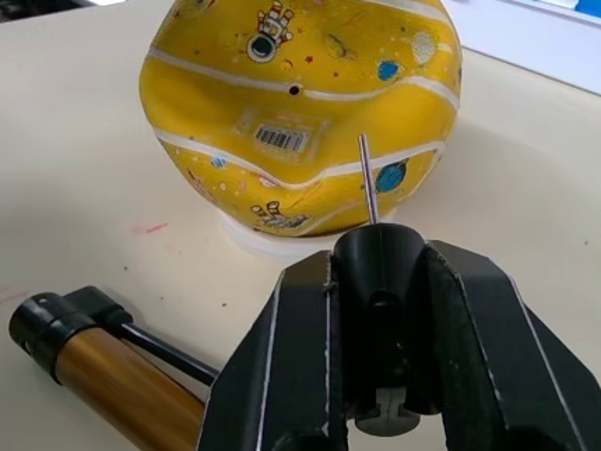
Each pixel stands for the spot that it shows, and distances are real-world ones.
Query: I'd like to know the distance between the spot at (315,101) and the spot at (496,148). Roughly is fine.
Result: Around 181 mm.
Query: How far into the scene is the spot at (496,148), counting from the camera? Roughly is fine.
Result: Estimated at 411 mm.
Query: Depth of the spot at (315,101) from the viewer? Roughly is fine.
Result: The spot at (315,101) sits about 299 mm away.
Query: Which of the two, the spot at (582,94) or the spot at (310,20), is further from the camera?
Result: The more distant is the spot at (582,94).
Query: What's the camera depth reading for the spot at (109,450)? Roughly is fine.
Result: Approximately 225 mm.
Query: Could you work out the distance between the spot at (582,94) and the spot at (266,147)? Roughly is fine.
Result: The distance is about 348 mm.
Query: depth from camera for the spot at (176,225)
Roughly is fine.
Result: 346 mm or so.
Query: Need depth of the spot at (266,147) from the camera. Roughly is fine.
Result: Estimated at 287 mm.
